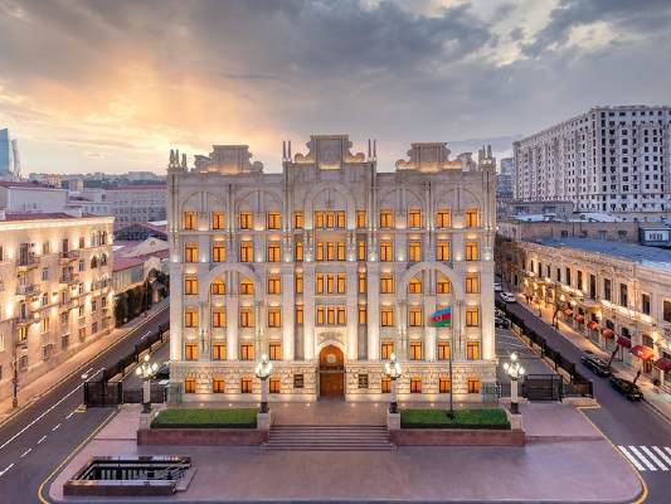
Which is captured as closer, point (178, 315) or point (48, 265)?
point (178, 315)

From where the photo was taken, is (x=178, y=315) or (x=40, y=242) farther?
(x=40, y=242)

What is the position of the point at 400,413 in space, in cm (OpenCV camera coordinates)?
(504, 1246, 3673)

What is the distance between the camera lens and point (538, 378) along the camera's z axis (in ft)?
150

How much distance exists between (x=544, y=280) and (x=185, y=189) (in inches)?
2257

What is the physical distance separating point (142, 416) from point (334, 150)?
26.7 m

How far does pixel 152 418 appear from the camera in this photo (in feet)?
121

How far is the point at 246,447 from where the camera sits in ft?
116

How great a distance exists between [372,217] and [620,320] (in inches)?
1248

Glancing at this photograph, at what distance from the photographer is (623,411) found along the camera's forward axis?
40.3 m

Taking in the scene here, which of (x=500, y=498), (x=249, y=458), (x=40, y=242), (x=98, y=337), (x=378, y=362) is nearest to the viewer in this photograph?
(x=500, y=498)

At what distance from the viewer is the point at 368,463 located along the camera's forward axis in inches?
1290

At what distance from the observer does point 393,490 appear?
29135 millimetres

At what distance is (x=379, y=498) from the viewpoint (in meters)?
28.3

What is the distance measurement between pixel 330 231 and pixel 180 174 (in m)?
14.3

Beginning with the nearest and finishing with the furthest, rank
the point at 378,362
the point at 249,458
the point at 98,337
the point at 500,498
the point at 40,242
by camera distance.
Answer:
the point at 500,498 → the point at 249,458 → the point at 378,362 → the point at 40,242 → the point at 98,337

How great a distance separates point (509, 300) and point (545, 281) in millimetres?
7232

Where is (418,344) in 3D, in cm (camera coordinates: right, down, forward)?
(732, 816, 4202)

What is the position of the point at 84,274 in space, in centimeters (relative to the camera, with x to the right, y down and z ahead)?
(-3151, 277, 5985)

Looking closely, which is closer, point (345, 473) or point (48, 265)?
point (345, 473)

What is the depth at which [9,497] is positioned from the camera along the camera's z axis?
2876cm

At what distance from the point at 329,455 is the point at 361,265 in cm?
1609

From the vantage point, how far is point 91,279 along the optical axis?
6120 centimetres
